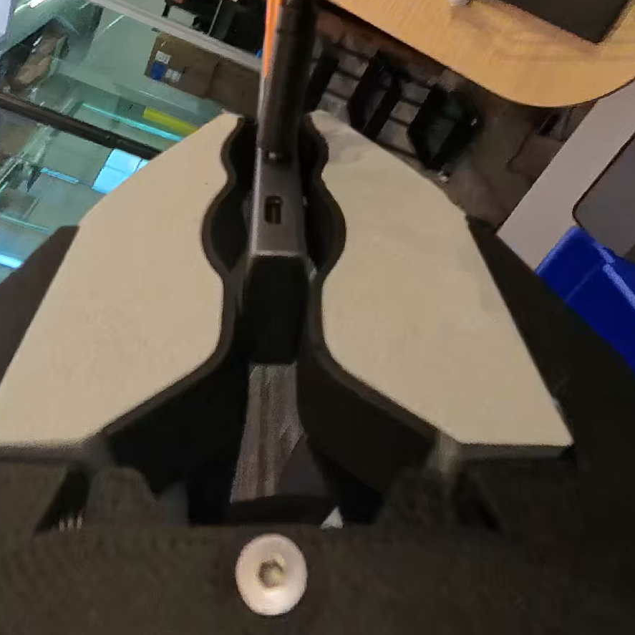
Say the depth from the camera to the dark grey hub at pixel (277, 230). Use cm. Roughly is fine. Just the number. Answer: 9
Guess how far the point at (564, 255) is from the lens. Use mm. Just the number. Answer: 337
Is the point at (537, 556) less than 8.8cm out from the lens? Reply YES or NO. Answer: YES
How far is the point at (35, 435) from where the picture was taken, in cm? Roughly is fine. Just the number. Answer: 7
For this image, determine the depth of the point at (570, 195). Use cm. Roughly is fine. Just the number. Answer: 49
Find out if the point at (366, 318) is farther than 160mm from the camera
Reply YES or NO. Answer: NO
